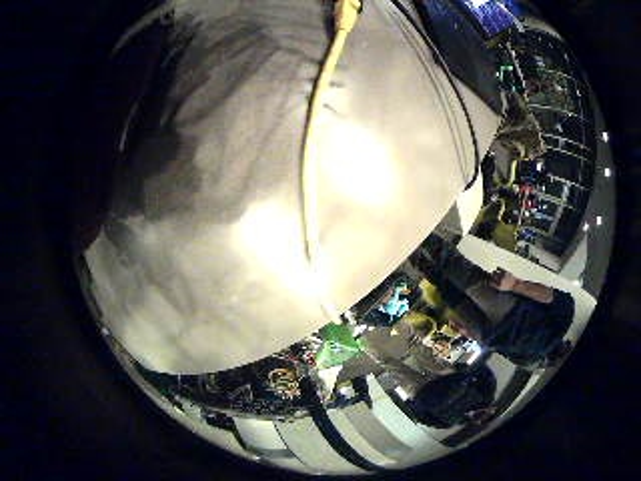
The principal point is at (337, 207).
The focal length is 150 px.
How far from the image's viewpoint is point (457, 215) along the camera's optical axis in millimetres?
943

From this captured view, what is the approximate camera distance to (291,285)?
95 millimetres

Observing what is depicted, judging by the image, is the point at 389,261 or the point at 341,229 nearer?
the point at 341,229

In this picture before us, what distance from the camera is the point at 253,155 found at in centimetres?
6.9

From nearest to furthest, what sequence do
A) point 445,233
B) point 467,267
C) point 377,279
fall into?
1. point 377,279
2. point 467,267
3. point 445,233

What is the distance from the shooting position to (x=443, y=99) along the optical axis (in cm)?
11.9

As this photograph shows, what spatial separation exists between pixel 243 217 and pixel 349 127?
0.081m

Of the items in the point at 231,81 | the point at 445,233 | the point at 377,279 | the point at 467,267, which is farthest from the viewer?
the point at 445,233

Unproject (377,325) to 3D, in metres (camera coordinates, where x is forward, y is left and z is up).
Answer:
(0.885, -0.273, -0.914)

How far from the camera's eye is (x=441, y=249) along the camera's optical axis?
61.1cm

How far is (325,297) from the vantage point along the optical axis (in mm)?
101

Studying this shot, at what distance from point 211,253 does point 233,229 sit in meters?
0.022

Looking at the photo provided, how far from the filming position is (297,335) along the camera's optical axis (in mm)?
110

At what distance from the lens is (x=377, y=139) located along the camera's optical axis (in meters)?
0.097

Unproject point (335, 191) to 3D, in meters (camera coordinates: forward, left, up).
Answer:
(0.093, 0.003, 0.006)

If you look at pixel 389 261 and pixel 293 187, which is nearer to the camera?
pixel 293 187

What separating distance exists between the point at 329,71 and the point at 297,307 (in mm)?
164

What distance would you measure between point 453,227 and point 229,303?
1.494m

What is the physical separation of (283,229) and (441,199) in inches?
6.34

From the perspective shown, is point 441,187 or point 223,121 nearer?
point 223,121

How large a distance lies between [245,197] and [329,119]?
2.48 inches

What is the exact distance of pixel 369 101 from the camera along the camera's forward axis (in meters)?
0.088

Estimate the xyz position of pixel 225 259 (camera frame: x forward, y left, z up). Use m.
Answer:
(0.072, 0.068, -0.035)
